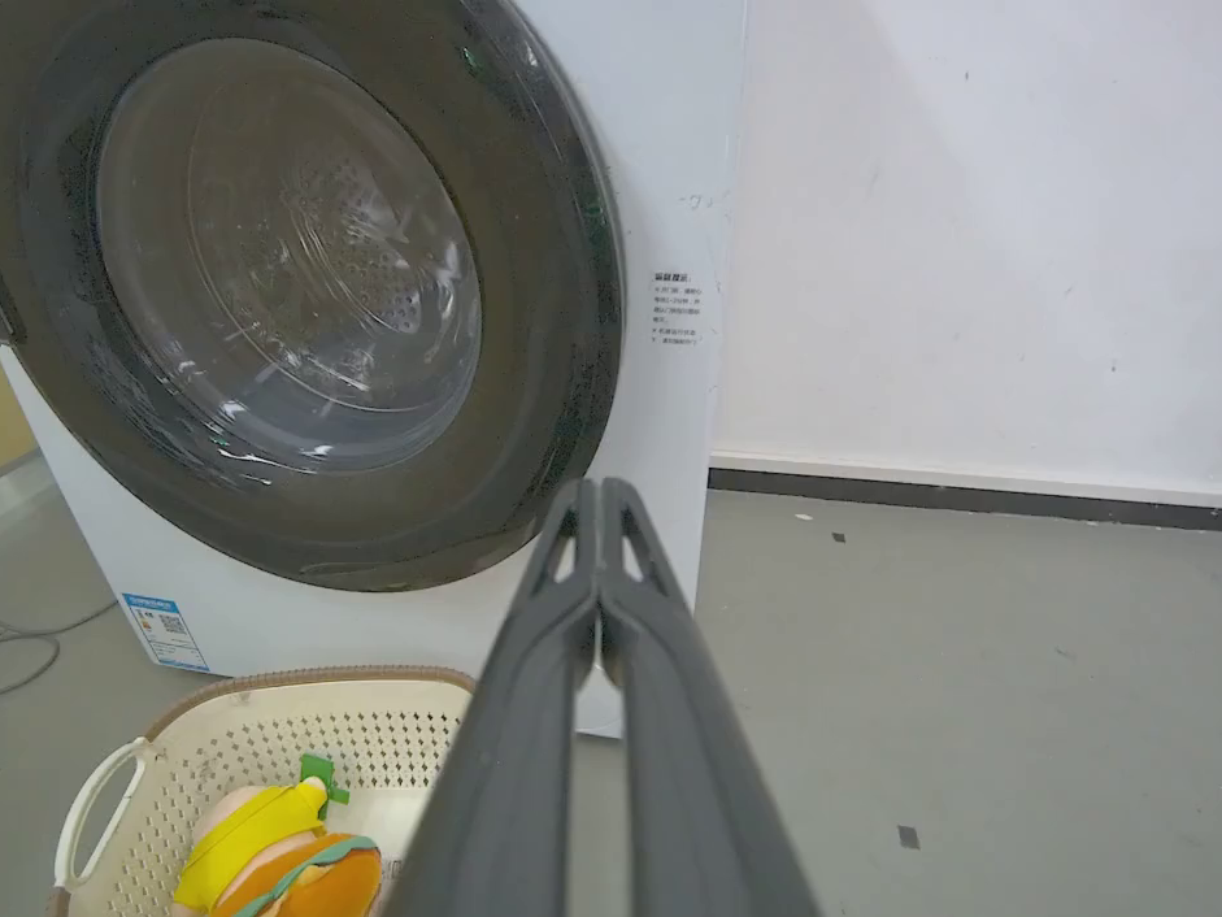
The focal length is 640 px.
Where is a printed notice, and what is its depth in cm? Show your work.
Position in the image: (678, 296)
Edge pixels: (675, 344), (678, 271)
Apparent size = sqrt((678 - 675)^2 + (344 - 271)^2) = 73 px
True size: about 4.5 cm
Depth = focal length * true size / apparent size = 640 * 4.5 / 73 = 39.5 cm
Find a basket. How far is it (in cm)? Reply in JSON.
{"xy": [373, 718], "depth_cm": 57.4}
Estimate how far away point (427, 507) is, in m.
0.484
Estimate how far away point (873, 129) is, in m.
0.772
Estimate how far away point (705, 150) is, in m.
0.352
